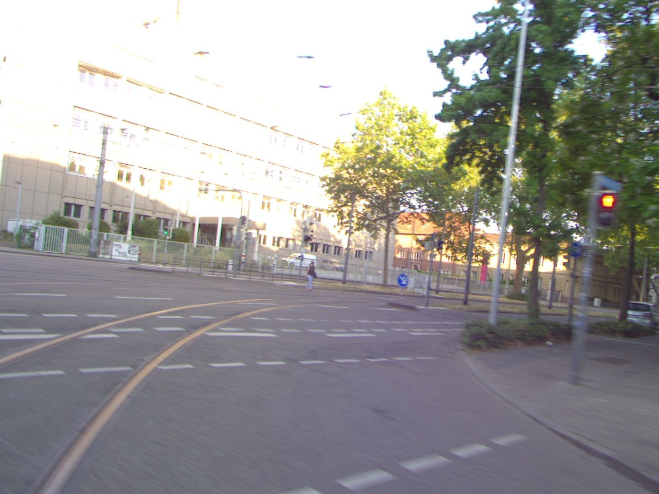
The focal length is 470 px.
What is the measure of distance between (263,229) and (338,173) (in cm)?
2352

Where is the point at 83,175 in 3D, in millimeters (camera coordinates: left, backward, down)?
(28540, -57943, -7961)

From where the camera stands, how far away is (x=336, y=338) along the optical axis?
35.1 feet

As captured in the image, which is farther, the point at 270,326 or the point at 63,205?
the point at 63,205

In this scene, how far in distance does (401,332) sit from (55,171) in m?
50.0

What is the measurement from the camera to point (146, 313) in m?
11.2

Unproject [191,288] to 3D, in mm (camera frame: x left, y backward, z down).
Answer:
(6032, -21198, 1794)

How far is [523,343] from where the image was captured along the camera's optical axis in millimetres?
11902

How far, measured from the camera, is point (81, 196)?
53.2m

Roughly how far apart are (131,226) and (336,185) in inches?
1023

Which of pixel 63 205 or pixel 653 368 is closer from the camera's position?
pixel 653 368

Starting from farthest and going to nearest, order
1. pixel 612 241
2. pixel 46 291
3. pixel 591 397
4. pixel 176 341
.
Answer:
pixel 612 241 → pixel 46 291 → pixel 176 341 → pixel 591 397

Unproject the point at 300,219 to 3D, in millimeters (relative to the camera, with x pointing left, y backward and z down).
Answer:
(4232, -71815, -3957)

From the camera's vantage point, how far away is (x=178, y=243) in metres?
46.9

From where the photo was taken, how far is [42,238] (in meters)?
36.5

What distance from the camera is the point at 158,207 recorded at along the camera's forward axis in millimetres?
58358

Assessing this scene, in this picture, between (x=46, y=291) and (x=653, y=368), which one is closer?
(x=653, y=368)

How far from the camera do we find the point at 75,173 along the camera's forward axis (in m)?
53.0

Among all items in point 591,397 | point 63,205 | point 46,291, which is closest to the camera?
point 591,397

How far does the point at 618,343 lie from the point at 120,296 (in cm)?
1673

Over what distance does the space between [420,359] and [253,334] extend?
3450 mm

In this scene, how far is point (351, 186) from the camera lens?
34815 millimetres

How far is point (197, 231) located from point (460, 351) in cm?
5268
